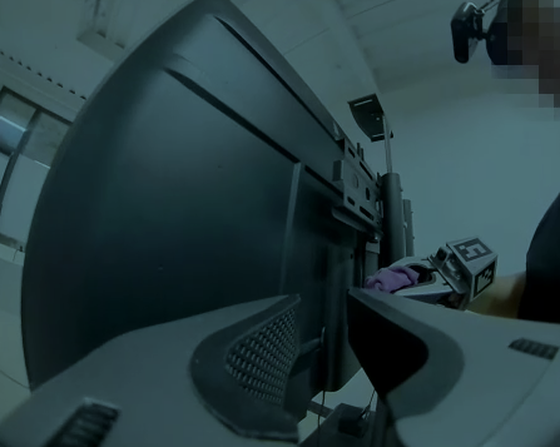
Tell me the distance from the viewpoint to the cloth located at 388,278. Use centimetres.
The depth is 23.7 centimeters.
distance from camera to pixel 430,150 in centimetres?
I'd estimate 101.2 centimeters.
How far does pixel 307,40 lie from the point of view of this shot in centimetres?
Its depth is about 111.9 centimeters.
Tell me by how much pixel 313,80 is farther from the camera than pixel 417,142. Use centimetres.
by 42.6 centimeters
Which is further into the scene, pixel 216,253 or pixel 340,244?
Pixel 340,244 is further.
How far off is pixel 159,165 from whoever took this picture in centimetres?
I'd estimate 17.0 centimeters.
